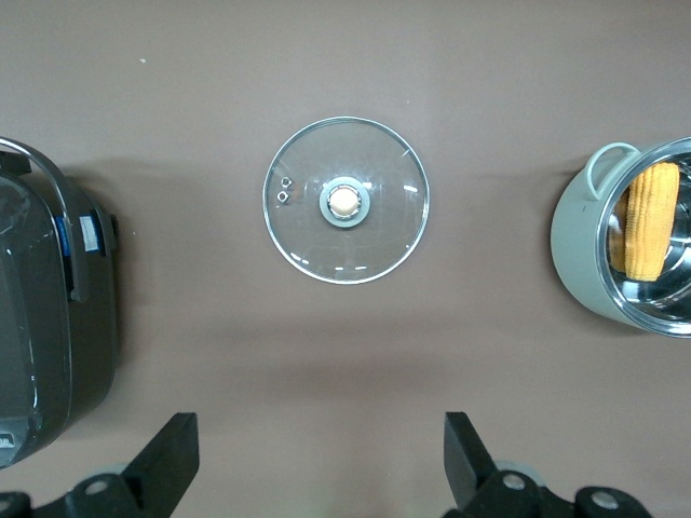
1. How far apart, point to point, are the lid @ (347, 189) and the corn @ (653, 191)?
38.6 centimetres
